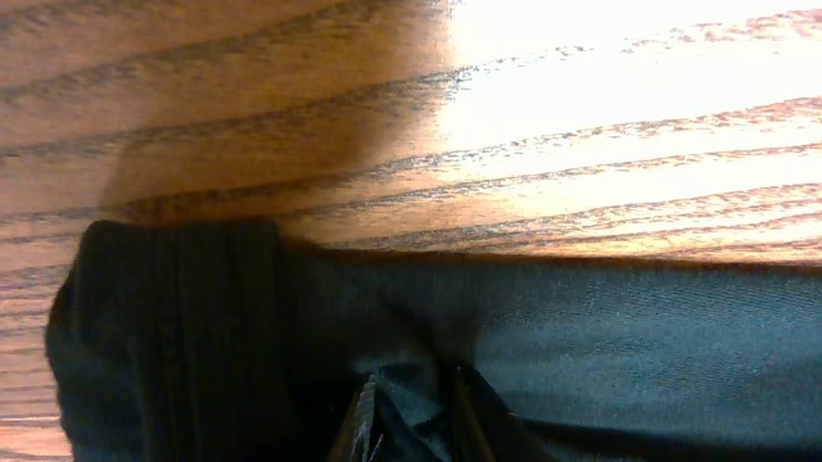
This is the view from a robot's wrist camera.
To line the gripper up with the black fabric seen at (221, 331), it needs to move 3.4 cm left.
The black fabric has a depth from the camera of 7.7 cm.
